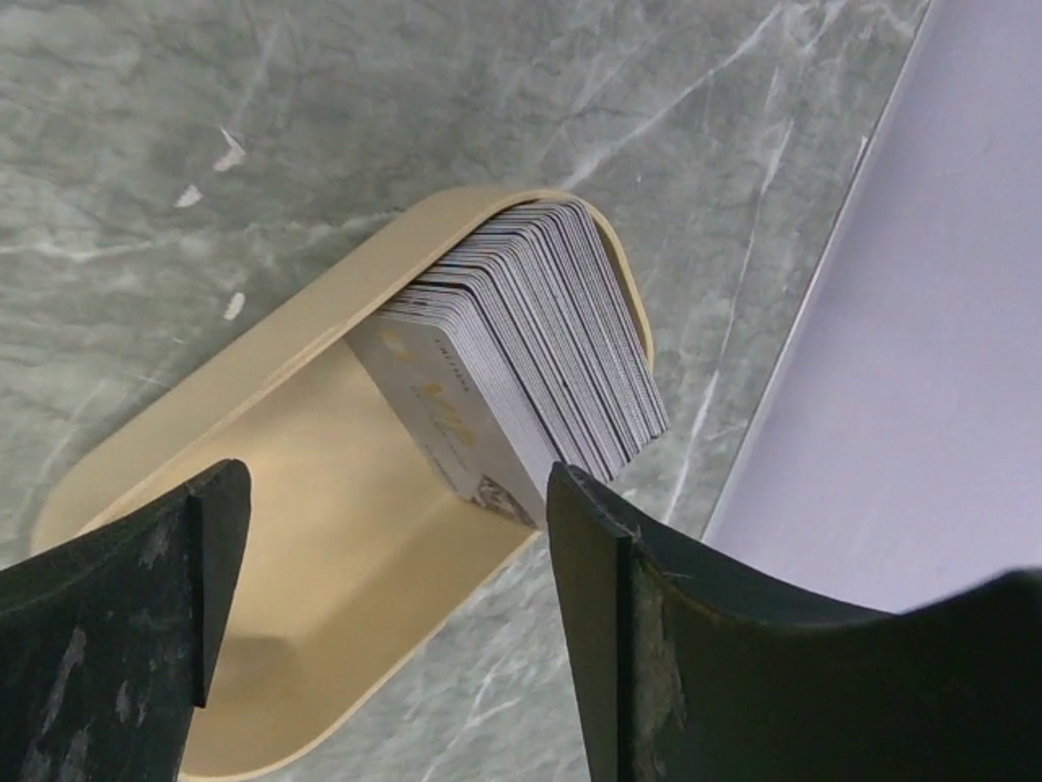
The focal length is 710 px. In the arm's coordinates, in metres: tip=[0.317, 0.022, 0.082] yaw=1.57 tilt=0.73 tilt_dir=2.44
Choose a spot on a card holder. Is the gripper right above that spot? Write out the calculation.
Card holder: at (373, 549)
Going straight down, the gripper lands at: (280, 378)
Gap right in the picture ≈ 0.028 m
Gap up in the picture ≈ -0.065 m
Picture right, in the arm's axes = (cos(yaw), sin(yaw)) = (cos(1.57), sin(1.57)) = (0.001, 1.000)
Picture up, in the arm's axes = (-sin(yaw), cos(yaw)) = (-1.000, 0.001)
Move = gap right * picture right + gap up * picture up = 0.028 * (0.001, 1.000) + (-0.065) * (-1.000, 0.001) = (0.065, 0.028) m
Goal = tip + move = (0.317, 0.022) + (0.065, 0.028) = (0.382, 0.050) m
Distance to move = sqrt(0.065^2 + 0.028^2) = 0.071 m
Lined up (within 0.02 m)? 0.071 >= 0.02, so no
